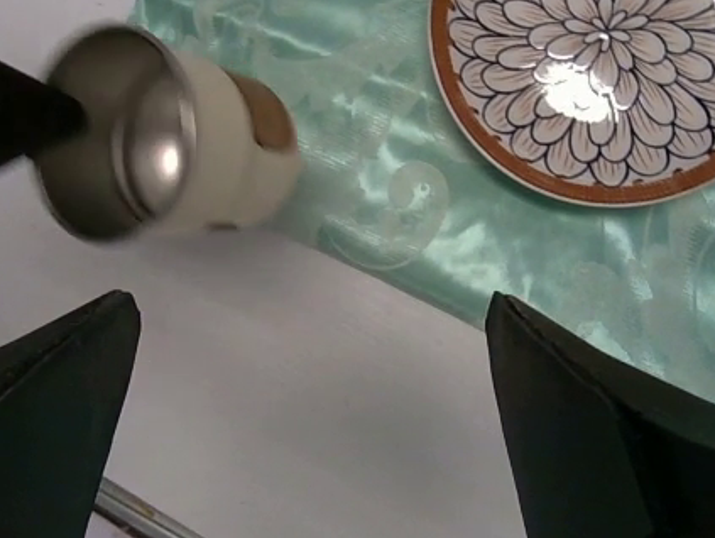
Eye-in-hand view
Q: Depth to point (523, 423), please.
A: 12.7 centimeters
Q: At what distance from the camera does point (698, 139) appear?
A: 37.2 centimeters
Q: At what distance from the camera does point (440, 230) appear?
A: 40.6 centimeters
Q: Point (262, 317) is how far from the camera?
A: 43.9 centimeters
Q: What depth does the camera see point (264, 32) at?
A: 42.0 centimeters
